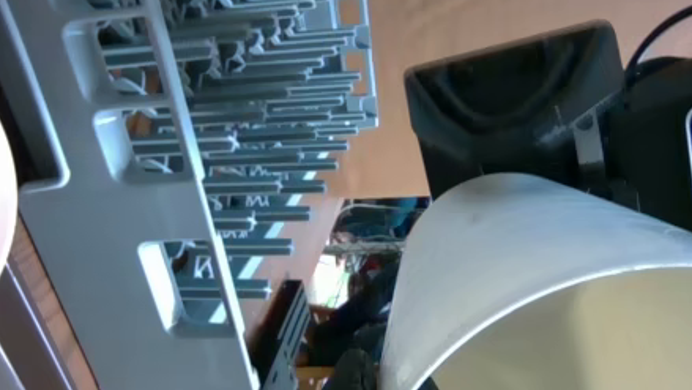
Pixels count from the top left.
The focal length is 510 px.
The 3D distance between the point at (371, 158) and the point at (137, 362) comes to 25 in.
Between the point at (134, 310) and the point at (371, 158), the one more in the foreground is the point at (134, 310).
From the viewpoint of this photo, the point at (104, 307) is 12 in away.
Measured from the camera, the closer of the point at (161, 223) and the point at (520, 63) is the point at (520, 63).
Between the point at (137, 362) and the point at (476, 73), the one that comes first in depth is the point at (476, 73).
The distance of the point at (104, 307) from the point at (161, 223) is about 3 in.
